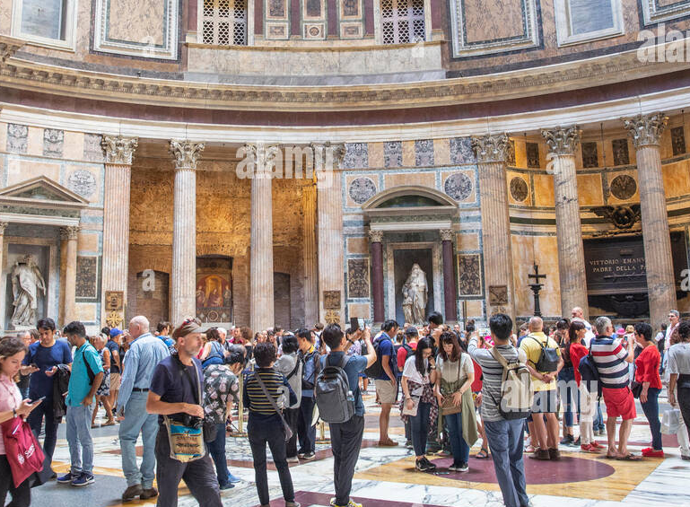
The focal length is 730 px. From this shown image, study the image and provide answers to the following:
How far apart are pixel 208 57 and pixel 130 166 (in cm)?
424

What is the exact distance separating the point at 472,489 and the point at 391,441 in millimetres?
3387

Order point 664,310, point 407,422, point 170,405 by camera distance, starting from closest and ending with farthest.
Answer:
1. point 170,405
2. point 407,422
3. point 664,310

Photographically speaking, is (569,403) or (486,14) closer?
(569,403)

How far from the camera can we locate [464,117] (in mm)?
21732

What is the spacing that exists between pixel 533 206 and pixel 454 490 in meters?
16.2

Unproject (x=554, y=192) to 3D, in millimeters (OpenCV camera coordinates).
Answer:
(6078, -1813, 21721)

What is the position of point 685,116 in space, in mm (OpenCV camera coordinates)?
(10038, -4104, 22221)

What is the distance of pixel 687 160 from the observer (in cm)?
2233

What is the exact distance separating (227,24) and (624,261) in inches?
566

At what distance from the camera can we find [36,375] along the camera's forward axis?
727cm

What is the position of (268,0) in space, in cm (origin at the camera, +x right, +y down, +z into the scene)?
(-241, -800, 2237)

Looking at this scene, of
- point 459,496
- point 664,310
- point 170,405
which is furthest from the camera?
point 664,310

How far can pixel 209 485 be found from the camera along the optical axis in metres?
4.93

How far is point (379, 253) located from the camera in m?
21.0

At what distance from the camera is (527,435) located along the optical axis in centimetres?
1080

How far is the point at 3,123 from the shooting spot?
1858 cm

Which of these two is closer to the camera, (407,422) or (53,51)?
(407,422)

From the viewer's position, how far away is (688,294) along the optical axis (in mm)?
21852

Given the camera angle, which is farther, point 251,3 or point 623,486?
point 251,3

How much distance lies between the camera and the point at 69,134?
19.6 meters

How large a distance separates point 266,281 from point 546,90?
9787 mm

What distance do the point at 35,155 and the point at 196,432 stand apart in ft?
53.7
